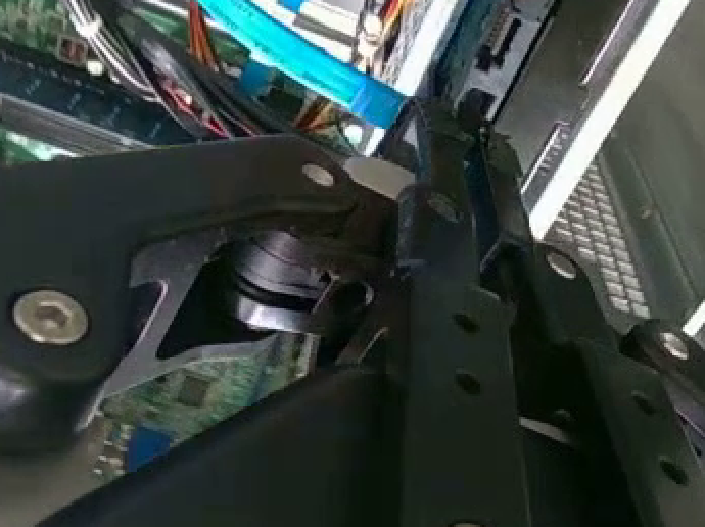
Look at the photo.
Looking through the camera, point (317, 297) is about 112 mm away.
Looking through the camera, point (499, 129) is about 168 mm away.
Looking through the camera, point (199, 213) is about 93 mm away.
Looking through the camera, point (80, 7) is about 230 mm away.
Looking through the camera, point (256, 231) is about 103 mm away.
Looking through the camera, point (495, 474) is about 72 mm away.
